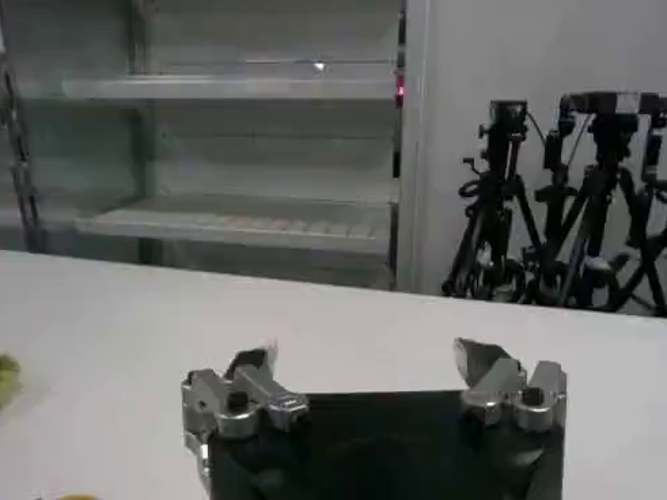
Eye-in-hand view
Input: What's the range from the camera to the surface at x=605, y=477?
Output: 0.31 meters
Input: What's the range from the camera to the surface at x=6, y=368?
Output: 0.43 meters
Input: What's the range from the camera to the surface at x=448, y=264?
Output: 1.55 meters
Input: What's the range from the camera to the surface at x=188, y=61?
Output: 1.51 meters
